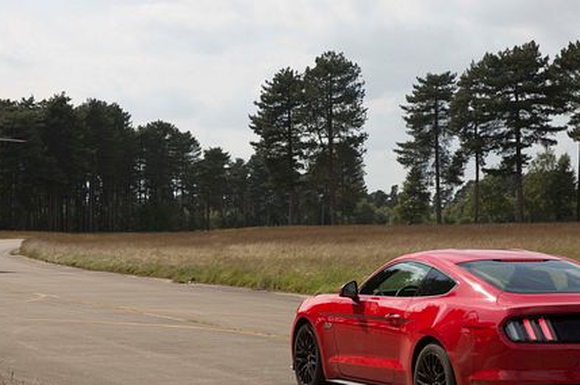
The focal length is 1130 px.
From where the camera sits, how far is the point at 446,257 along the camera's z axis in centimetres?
1025

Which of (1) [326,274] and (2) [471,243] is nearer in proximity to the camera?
(1) [326,274]

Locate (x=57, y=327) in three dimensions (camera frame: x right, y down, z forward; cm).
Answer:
(-399, 232, 1920)

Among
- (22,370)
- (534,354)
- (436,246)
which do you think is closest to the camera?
(534,354)

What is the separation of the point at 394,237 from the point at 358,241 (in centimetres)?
394

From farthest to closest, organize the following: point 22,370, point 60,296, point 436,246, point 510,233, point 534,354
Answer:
point 510,233 > point 436,246 > point 60,296 > point 22,370 > point 534,354

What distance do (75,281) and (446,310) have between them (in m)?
28.5

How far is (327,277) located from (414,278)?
69.1 ft

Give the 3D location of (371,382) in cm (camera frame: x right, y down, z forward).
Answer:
(76, 178, 1055)

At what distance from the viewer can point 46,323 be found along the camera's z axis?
65.9 ft

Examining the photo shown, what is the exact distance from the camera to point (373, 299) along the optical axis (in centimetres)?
1062

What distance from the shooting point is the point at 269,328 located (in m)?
18.9

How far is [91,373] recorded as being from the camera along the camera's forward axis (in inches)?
515

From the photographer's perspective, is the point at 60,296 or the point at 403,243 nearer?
the point at 60,296

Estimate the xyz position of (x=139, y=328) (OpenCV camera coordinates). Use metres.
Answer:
(-2.53, 2.31, 18.94)

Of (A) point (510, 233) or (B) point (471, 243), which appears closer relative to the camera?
(B) point (471, 243)

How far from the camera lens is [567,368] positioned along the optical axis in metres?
8.64

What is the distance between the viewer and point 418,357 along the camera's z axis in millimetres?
9693

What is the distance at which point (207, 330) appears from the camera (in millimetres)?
18651

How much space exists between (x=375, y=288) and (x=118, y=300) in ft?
54.5

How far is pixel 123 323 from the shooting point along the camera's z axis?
20.1 m

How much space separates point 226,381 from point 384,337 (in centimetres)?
275

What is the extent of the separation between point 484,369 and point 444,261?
1.57 meters
